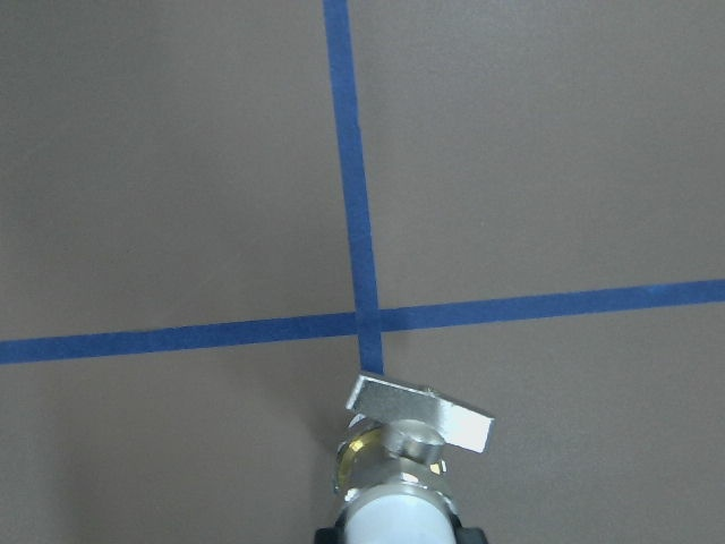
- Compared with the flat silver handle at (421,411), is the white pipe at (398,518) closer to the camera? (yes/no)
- yes
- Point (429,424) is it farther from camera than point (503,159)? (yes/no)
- no
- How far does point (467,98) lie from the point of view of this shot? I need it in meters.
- about 0.222 meters
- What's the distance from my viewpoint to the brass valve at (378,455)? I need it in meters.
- about 0.176 meters
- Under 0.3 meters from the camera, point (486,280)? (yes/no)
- yes
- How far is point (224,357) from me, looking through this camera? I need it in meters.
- about 0.229 meters
